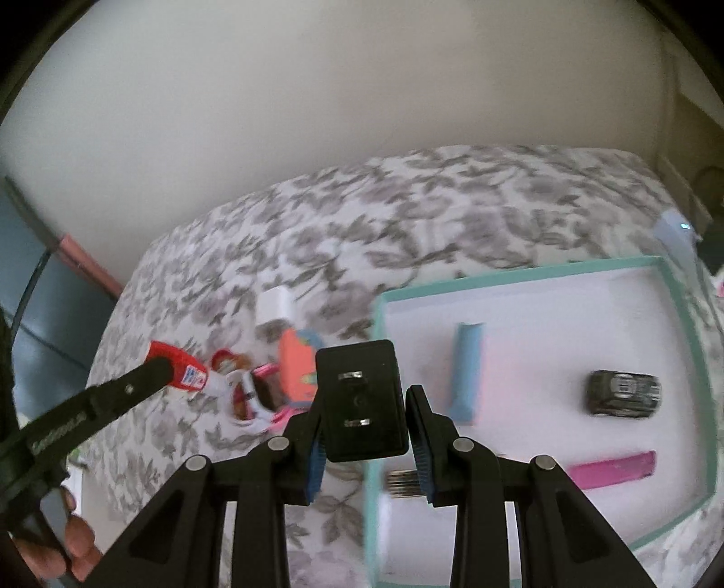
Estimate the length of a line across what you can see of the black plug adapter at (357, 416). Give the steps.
Physical size ≈ 3.7 cm
Endpoints: (348, 344), (364, 460)
Apparent size = √((364 - 348)² + (460 - 344)²) = 117 px
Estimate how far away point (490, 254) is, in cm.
24.6
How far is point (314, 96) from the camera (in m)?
0.351
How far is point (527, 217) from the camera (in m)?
0.244
